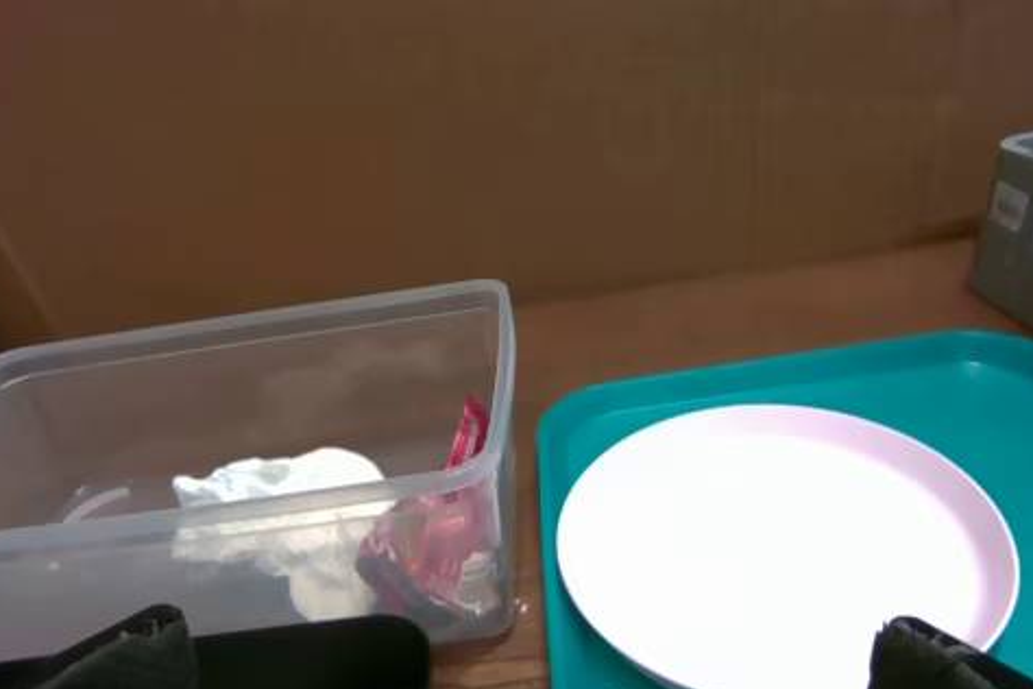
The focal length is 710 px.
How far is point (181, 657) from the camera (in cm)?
9.2
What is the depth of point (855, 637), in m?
0.272
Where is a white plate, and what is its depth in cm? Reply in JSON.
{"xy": [774, 524], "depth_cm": 33.1}
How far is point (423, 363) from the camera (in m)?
0.416
